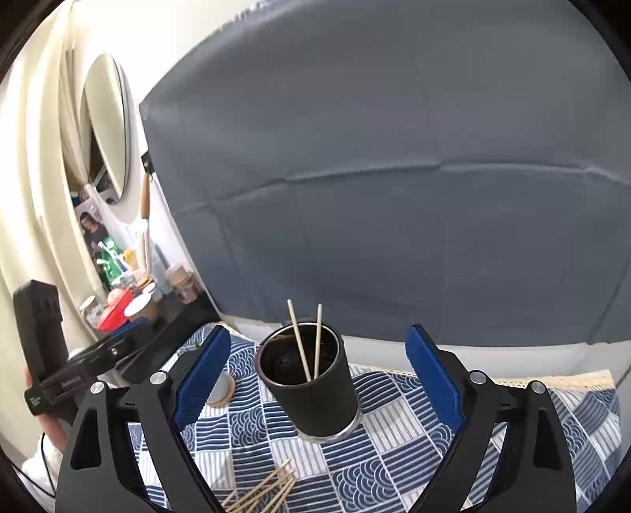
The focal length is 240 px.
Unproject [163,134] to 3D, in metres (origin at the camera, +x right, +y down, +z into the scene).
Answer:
(-0.333, -0.281, 0.401)

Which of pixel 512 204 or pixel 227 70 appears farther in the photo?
pixel 227 70

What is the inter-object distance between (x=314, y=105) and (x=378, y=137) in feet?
0.302

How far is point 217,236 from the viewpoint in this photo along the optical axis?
481 mm

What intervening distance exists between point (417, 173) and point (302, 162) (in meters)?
0.152

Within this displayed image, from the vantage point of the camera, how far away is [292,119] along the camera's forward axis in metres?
0.281

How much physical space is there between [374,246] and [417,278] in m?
0.079

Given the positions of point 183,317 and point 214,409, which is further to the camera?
point 183,317

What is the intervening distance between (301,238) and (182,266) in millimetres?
410

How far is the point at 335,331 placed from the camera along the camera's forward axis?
282 mm

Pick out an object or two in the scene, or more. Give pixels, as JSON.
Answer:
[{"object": "blue patterned cloth", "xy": [398, 466]}]

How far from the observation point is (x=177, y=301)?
24.99 inches

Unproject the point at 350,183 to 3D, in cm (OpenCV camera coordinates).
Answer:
(4.5, -10.2, 29.9)

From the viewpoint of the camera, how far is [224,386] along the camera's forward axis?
388mm

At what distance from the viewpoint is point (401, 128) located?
0.765ft

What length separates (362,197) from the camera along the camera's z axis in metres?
0.302

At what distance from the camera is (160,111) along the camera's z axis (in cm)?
36.9
